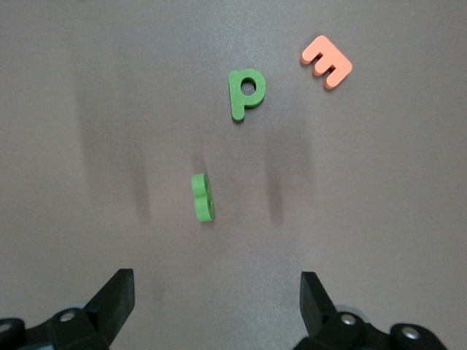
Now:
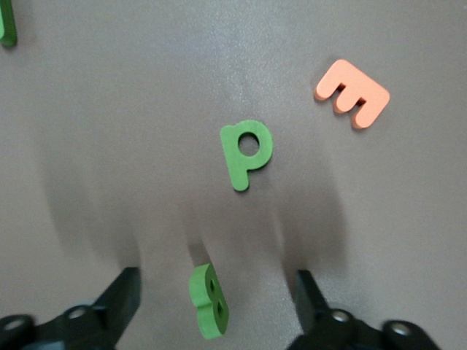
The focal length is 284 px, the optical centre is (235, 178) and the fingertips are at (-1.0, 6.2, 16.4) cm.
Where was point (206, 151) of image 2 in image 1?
[215, 89]
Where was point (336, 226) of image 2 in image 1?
[306, 159]
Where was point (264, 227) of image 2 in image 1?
[251, 153]
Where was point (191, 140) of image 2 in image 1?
[206, 79]
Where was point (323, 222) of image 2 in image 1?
[297, 154]
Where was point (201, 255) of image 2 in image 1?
[201, 166]
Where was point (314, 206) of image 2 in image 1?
[290, 141]
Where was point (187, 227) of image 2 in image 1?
[193, 145]
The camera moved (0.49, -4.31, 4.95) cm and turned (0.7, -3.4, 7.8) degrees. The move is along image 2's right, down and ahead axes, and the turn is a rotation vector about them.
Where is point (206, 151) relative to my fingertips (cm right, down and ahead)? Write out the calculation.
In image 1: (215, 89)
Lens distortion: small
Without the rotation = (215, 89) rotated by (-0.7, 3.4, -7.8) degrees = (220, 95)
Disparity in y = 95 - 151 = -56 px
Pixels from centre = 95 - 178 = -83 px
Depth = (focal length * move down - pixels from centre * move ahead) / disparity = (284 * (-4.31) - (-83) * 4.95) / (-56) = (-1224.04 - (-410.85)) / (-56) = -813.19 / (-56) = 14.5 cm
Right of the camera = (x - centre x) * depth / focal length = (206 - 235) * 14.5 / 284 = -1.5 cm
Down from the camera = (y - centre y) * depth / focal length = (151 - 178) * 14.5 / 284 = -1.4 cm
Offset = (right, down, depth) - fingertips = (-1.5, -1.4, 14.5) - (-1.0, 6.2, 16.4) = (-0.5, -7.6, -1.9) cm
Would closing now pinch that exact spot? no
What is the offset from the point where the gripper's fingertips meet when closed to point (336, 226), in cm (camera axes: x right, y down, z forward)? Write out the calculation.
In image 1: (306, 159)
Lens distortion: small
Without the rotation = (306, 159) rotated by (-0.7, 3.4, -7.8) degrees = (321, 151)
Disparity in y = 151 - 226 = -75 px
Pixels from centre = 151 - 178 = -27 px
Depth = (focal length * move down - pixels from centre * move ahead) / disparity = (284 * (-4.31) - (-27) * 4.95) / (-75) = (-1224.04 - (-133.65)) / (-75) = -1090.39 / (-75) = 14.5 cm
Right of the camera = (x - centre x) * depth / focal length = (336 - 235) * 14.5 / 284 = 5.2 cm
Down from the camera = (y - centre y) * depth / focal length = (226 - 178) * 14.5 / 284 = 2.5 cm
Offset = (right, down, depth) - fingertips = (5.2, 2.5, 14.5) - (-1.0, 6.2, 16.4) = (6.2, -3.7, -1.9) cm
Would closing now pinch that exact spot? no
